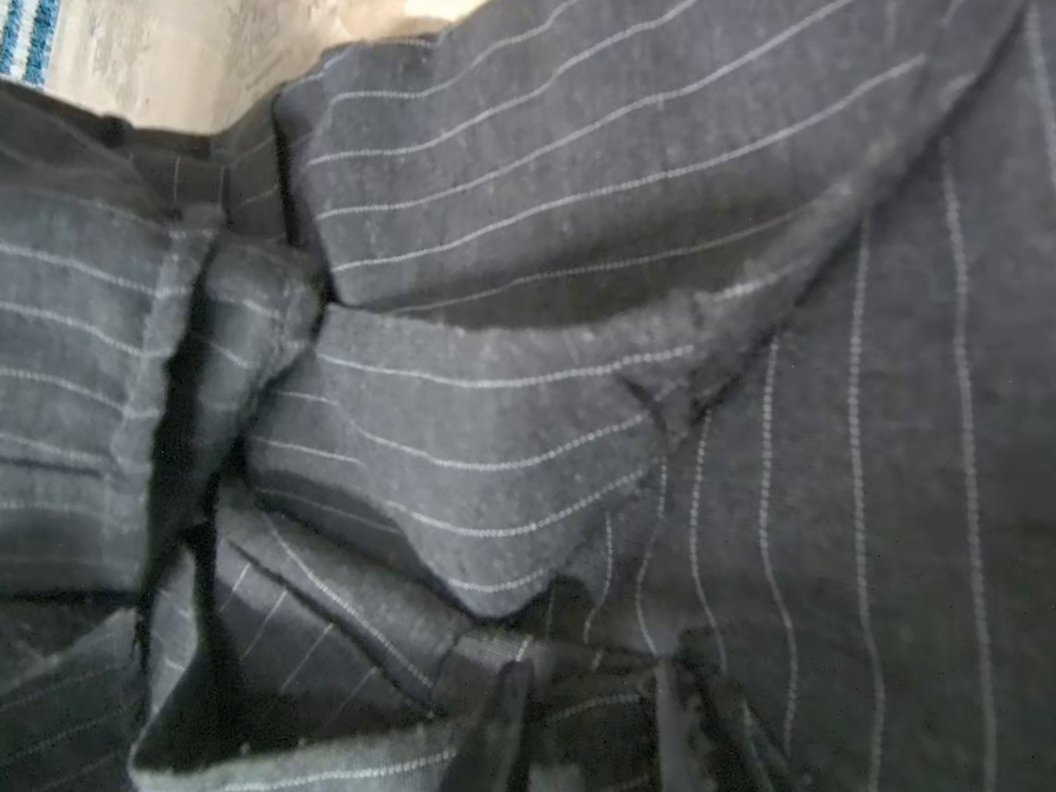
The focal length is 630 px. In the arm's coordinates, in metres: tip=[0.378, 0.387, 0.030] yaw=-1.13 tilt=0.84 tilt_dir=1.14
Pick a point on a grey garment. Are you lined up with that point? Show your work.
Grey garment: at (833, 313)
Spot straight below the gripper: (590, 705)
Offset right in the image ≈ 0.037 m
Offset up in the image ≈ 0.052 m
Image right, in the arm's axes = (cos(yaw), sin(yaw)) = (cos(-1.13), sin(-1.13)) = (0.427, -0.904)
Image up, in the arm's axes = (-sin(yaw), cos(yaw)) = (0.904, 0.427)
Move = offset right × image right + offset up × image up = 0.037 × (0.427, -0.904) + 0.052 × (0.904, 0.427) = (0.063, -0.011) m
Goal = tip + move = (0.378, 0.387) + (0.063, -0.011) = (0.441, 0.376) m
Distance to move = √(0.063² + (-0.011)²) = 0.064 m
Lined up (within 0.02 m)? 0.064 ≥ 0.02, so no
